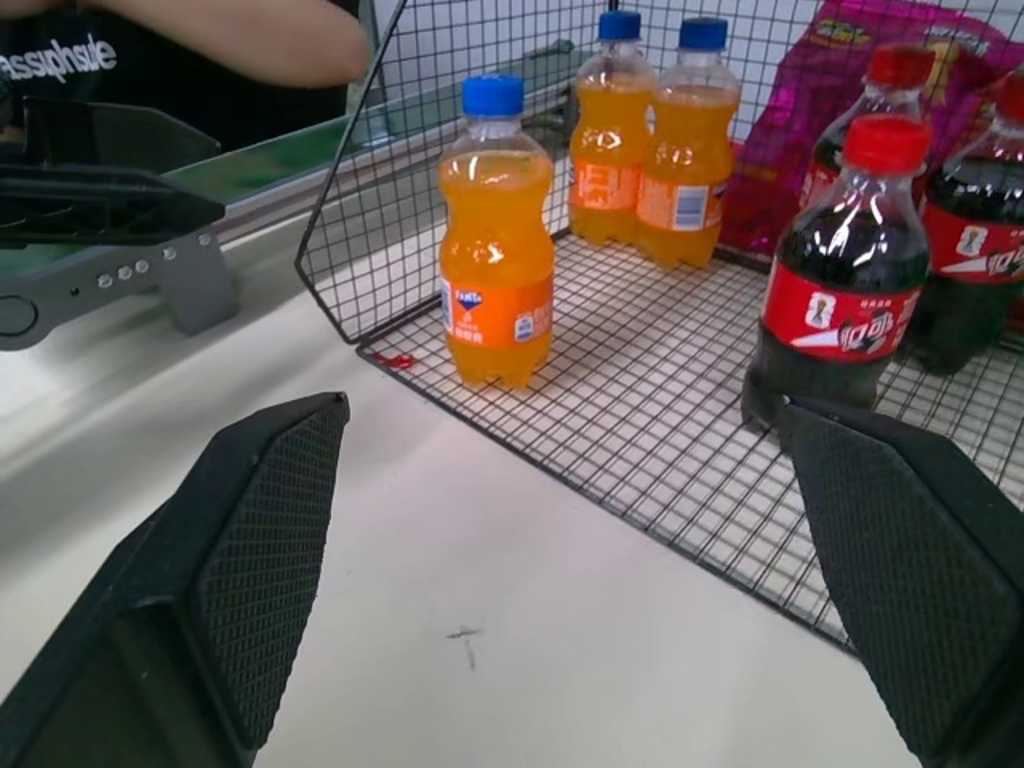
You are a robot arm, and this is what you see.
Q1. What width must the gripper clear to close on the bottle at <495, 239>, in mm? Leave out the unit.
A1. 53

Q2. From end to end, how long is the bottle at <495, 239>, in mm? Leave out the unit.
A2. 155

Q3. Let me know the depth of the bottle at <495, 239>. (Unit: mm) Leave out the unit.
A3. 314

